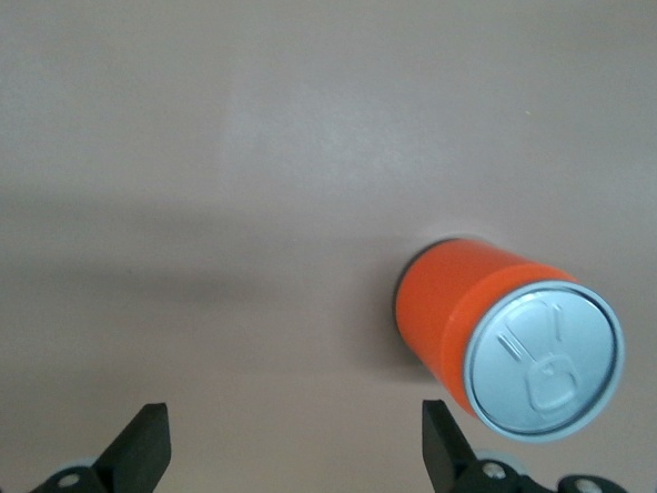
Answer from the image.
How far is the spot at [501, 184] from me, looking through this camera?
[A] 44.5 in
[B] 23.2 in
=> B
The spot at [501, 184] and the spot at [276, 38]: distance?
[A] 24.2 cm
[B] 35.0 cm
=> B
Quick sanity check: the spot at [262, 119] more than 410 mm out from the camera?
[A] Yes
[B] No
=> A
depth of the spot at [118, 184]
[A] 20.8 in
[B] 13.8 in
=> A
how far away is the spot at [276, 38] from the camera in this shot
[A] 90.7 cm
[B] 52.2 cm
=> B
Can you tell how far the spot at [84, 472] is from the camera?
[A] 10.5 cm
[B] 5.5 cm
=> A
